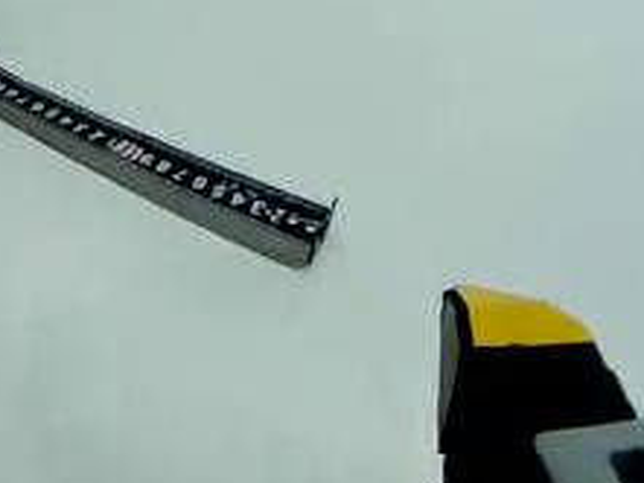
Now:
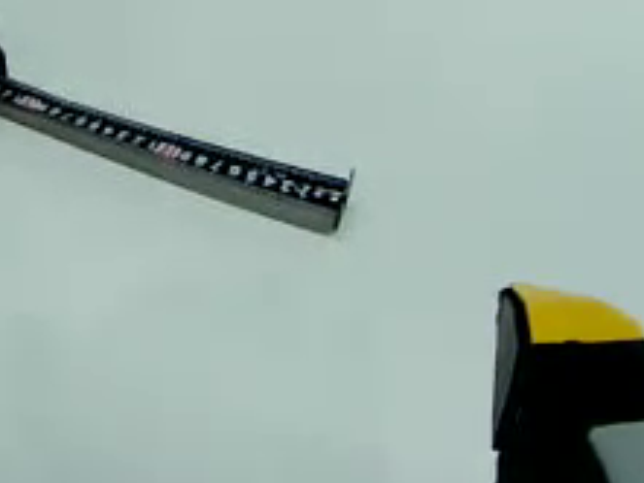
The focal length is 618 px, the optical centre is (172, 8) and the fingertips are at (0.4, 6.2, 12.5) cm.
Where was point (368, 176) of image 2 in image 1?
[349, 207]
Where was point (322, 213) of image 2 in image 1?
[295, 244]
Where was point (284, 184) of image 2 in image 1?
[254, 205]
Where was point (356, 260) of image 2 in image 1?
[331, 299]
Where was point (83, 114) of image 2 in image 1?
[40, 99]
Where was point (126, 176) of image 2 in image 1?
[82, 174]
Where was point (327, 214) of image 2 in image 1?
[301, 246]
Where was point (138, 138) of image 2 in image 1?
[97, 133]
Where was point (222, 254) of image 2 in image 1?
[182, 275]
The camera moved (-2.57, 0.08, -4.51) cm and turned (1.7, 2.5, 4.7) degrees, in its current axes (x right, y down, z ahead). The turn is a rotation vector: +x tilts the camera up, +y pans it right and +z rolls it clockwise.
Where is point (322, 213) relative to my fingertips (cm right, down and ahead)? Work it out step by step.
Match in image 1: (295, 244)
Lens distortion: noticeable, but triangulation still works here
With the camera's turn undone = (295, 244) rotated by (-1.7, -2.5, -4.7) degrees = (288, 253)
Shift in y = 253 − 213 = 40 px
Pixels from centre = 253 − 8 = 245 px
Depth = (focal length × move down − pixels from centre × move ahead) ÷ shift = (618 × 0.08 − 245 × (-4.51)) ÷ 40 = (49.44 − (-1104.95)) ÷ 40 = 1154.39 ÷ 40 = 28.9 cm
Right of the camera ≈ 7.4 cm
Down from the camera ≈ 10.2 cm
From the fingertips = (right, down, depth) − fingertips = (7.4, 10.2, 28.9) − (0.4, 6.2, 12.5) = (7.0, 4.0, 16.4) cm
Is that point where the fingertips would close? no
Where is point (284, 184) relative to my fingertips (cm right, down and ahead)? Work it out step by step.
Match in image 1: (254, 205)
Lens distortion: small
With the camera's turn undone = (254, 205) rotated by (-1.7, -2.5, -4.7) degrees = (244, 218)
Shift in x = 244 − 284 = -40 px
Pixels from centre = 244 − 172 = 72 px
Depth = (focal length × move right − pixels from centre × move ahead) ÷ shift = (618 × (-2.57) − 72 × (-4.51)) ÷ (-40) = (-1588.26 − (-324.72)) ÷ (-40) = -1263.54 ÷ (-40) = 31.6 cm
Right of the camera ≈ 5.9 cm
Down from the camera ≈ 9.4 cm
From the fingertips = (right, down, depth) − fingertips = (5.9, 9.4, 31.6) − (0.4, 6.2, 12.5) = (5.5, 3.2, 19.1) cm
Is that point where the fingertips would close? no
